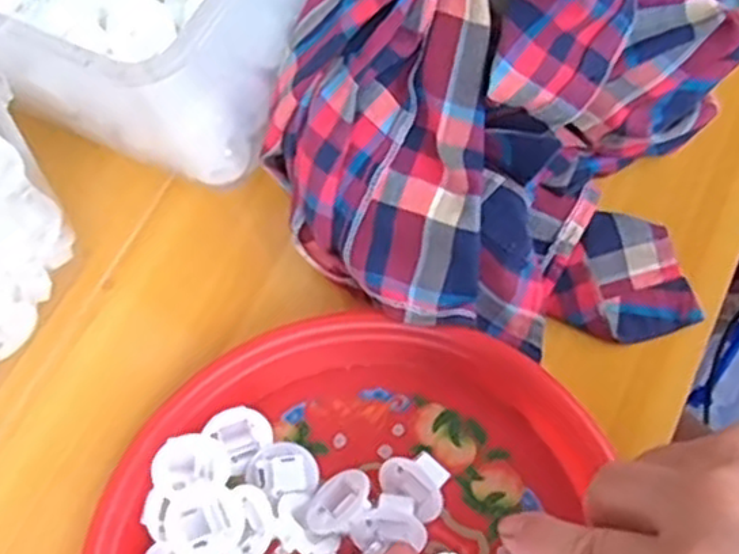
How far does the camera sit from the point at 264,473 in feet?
1.25

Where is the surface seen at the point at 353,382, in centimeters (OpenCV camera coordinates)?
(-0.7, 5.2, 40.8)

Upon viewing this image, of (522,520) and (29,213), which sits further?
(29,213)

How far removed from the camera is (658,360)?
399 millimetres

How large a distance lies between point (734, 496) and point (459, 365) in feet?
0.60

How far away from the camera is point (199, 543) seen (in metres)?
0.36

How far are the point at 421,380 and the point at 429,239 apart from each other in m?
0.07

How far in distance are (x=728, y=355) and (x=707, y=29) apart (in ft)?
1.93

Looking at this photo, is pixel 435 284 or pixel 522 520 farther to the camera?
pixel 435 284

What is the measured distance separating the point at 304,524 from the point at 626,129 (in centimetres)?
24.0

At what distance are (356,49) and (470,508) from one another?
0.22 metres

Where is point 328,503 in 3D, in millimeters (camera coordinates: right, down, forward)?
(-18, 103, 373)

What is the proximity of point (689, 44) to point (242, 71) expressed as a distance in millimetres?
217

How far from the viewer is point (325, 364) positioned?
1.354 ft

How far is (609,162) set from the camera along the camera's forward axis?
425mm

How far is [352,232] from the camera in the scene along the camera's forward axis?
1.290ft

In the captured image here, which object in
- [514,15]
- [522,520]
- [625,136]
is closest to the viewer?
[522,520]

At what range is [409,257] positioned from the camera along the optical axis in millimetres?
390

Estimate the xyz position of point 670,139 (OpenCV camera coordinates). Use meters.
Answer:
(0.152, -0.069, 0.406)

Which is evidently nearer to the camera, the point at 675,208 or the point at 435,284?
the point at 435,284

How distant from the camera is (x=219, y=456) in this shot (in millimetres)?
380

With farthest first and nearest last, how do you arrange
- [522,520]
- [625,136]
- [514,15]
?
[625,136] → [514,15] → [522,520]

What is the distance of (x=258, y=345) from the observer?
0.40 metres
